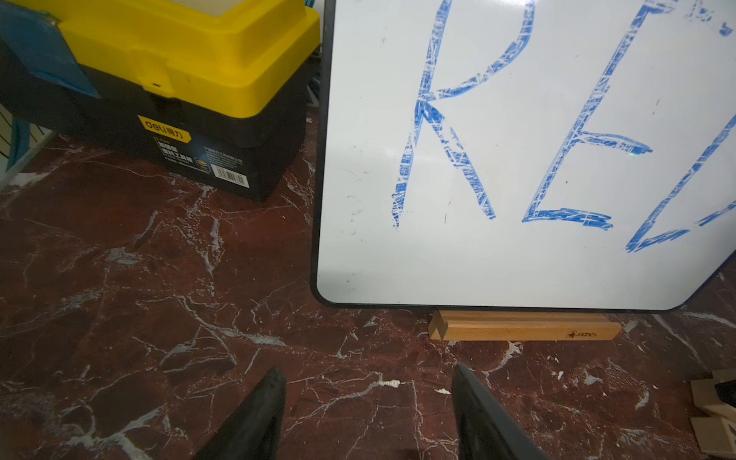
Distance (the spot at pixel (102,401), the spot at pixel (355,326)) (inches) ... 8
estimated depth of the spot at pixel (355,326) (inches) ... 11
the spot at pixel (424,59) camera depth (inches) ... 6
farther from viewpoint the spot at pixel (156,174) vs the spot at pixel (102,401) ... spot at pixel (156,174)
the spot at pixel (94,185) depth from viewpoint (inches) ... 12
